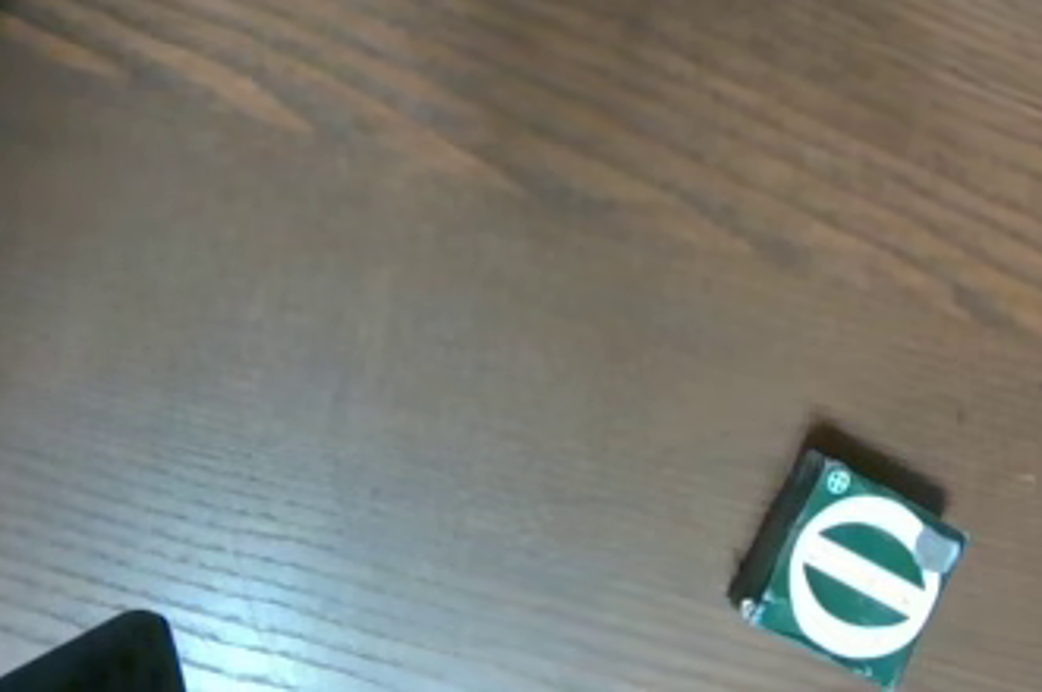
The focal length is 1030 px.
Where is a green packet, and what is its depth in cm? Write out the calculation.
Location: (854, 558)
Endpoints: (762, 525), (933, 612)
Size in pixels = sqrt((933 - 762)^2 + (612 - 525)^2) = 192 px
Actual size ≈ 6.7 cm
Depth = focal length * actual size / size in pixels = 1030 * 6.7 / 192 = 35.9 cm
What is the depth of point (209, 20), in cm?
33.5
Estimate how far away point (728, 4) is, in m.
0.375
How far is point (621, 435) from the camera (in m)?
0.362
